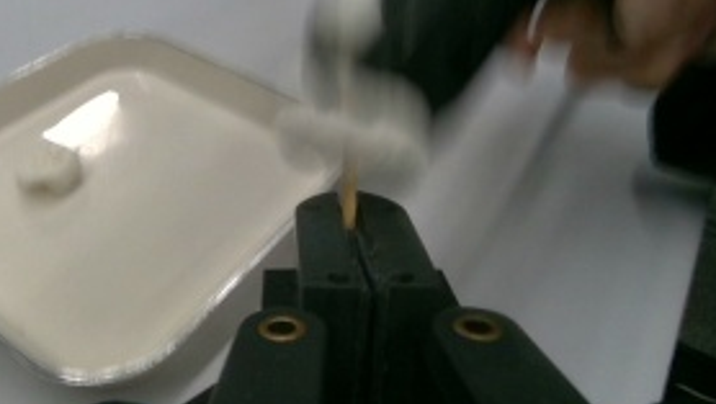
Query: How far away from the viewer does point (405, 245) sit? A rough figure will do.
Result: 91 mm.
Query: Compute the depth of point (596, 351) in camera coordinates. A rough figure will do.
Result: 197 mm.
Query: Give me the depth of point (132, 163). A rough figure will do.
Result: 228 mm.
